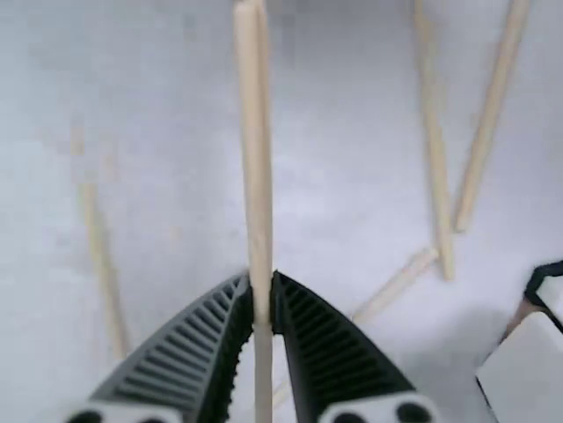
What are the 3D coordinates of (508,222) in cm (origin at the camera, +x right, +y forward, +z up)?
(10.0, 17.7, -0.5)

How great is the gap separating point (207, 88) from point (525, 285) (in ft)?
0.558

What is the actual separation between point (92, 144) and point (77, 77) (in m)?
0.030

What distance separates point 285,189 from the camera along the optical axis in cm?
18.3

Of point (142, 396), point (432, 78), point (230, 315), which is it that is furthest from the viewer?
point (432, 78)

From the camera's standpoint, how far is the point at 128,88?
172 millimetres

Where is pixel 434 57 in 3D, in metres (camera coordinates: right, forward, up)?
(0.060, 0.156, 0.060)

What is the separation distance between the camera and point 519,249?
0.181 metres

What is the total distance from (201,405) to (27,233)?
17.3cm

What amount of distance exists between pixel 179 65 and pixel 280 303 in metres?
0.109

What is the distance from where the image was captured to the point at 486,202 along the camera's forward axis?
17.5 cm

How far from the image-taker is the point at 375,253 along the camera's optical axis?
0.189 metres

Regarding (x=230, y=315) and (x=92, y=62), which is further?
(x=92, y=62)

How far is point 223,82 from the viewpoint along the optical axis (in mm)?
167

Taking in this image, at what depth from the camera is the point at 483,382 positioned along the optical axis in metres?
0.186

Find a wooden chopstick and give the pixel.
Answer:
(255,159)

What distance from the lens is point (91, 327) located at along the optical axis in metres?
0.225

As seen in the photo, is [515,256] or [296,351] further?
[515,256]
